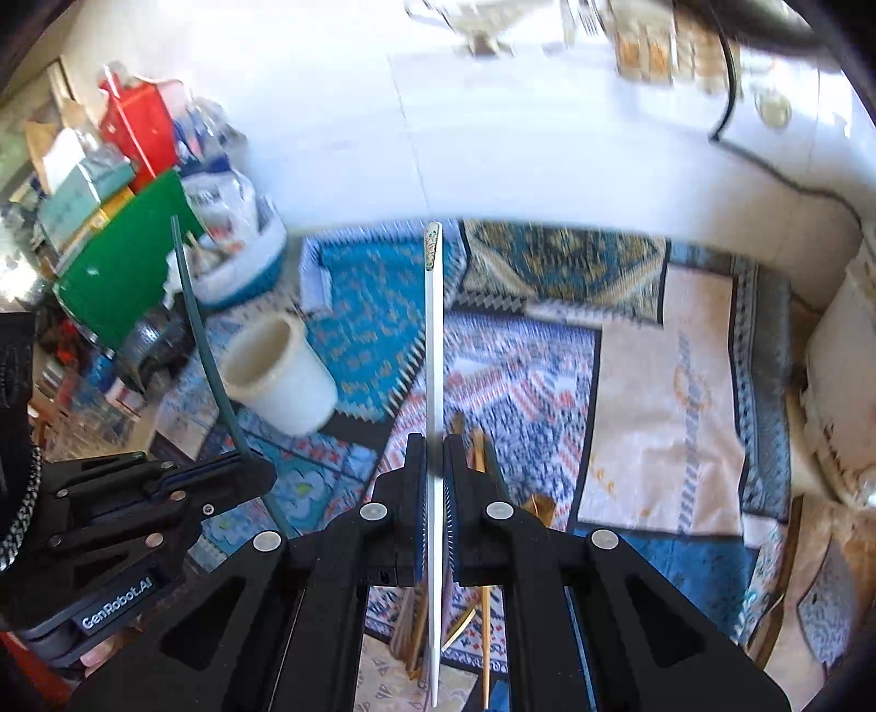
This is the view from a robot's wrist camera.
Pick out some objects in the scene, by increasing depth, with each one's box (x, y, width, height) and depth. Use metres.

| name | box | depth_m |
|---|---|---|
| wooden stick | [406, 594, 22, 80] | 0.191 |
| wooden stick | [442, 598, 37, 55] | 0.195 |
| patchwork cloth | [577, 266, 168, 270] | 0.229 |
| wooden stick | [472, 428, 15, 45] | 0.281 |
| patchwork cloth | [366, 312, 232, 361] | 0.302 |
| white bucket | [220, 313, 118, 123] | 0.308 |
| white plastic bag | [182, 170, 76, 85] | 0.340 |
| patchwork cloth | [458, 220, 210, 102] | 0.390 |
| patchwork cloth | [301, 222, 163, 199] | 0.430 |

